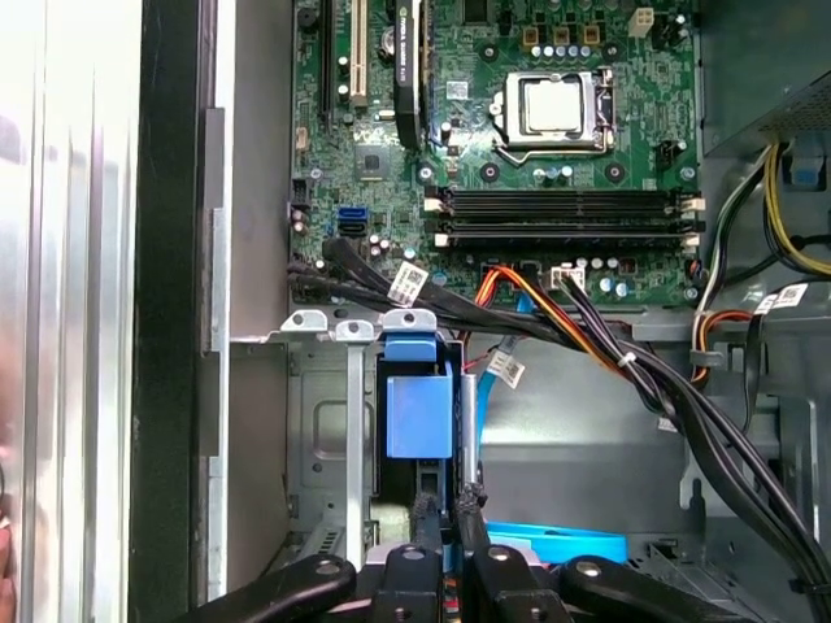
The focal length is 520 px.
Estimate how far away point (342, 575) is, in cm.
10.2
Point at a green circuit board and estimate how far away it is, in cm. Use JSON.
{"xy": [653, 78], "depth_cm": 30.8}
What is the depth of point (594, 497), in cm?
31.5
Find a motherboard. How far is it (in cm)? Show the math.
Pixel: (474, 135)
Opposite edges: (294, 152), (696, 152)
Apparent size = 696 − 294 = 402 px
Actual size ≈ 24.3 cm
Distance = focal length × actual size ÷ apparent size = 520 × 24.3 ÷ 402 = 31.4 cm
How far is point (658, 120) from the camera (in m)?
0.307
